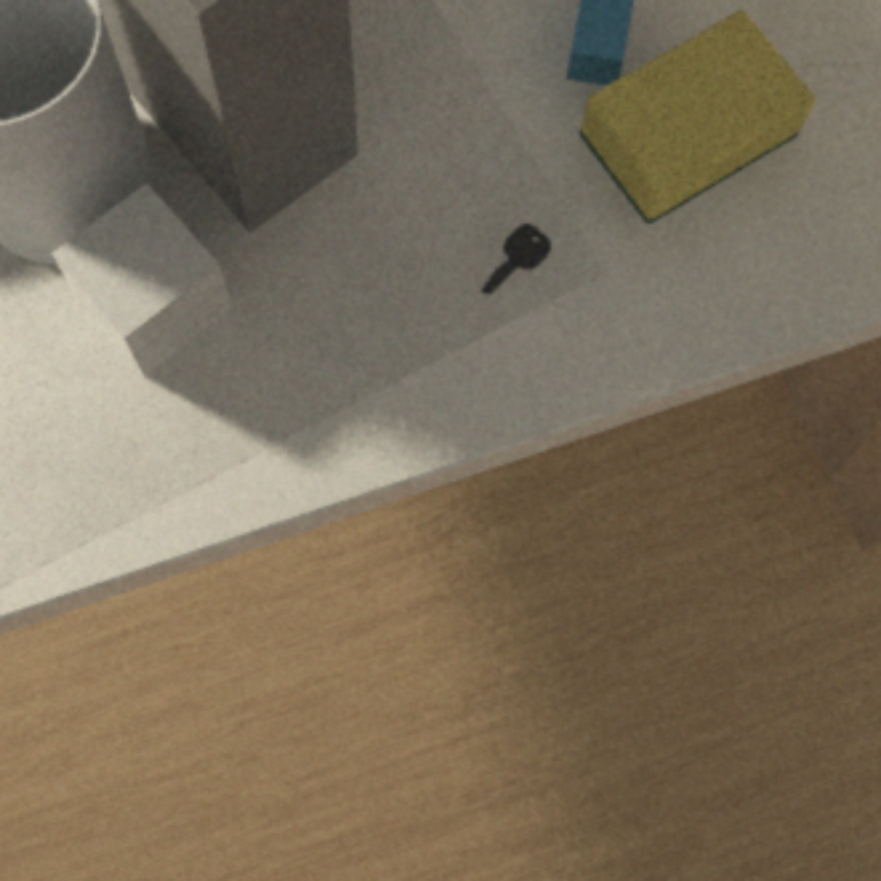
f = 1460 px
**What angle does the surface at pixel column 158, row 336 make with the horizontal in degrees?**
90°

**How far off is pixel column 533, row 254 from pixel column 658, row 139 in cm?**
8.1 centimetres

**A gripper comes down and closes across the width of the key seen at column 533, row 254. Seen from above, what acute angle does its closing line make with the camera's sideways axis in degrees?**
38°

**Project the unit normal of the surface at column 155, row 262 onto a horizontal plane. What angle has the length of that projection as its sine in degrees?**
0°

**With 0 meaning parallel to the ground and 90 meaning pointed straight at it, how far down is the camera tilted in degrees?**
74°

